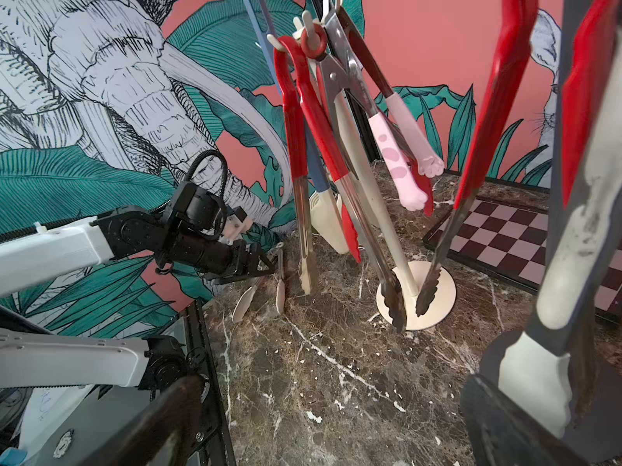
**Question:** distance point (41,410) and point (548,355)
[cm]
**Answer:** 117.6 cm.

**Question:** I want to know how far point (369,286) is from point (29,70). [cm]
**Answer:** 73.9 cm.

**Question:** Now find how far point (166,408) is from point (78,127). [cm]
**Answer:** 70.2 cm.

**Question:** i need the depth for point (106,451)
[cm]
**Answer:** 6.4 cm.

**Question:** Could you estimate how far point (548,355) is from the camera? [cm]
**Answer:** 11.4 cm.

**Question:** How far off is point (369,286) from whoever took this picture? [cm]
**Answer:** 52.9 cm.

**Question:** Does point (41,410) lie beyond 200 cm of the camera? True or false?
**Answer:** False.

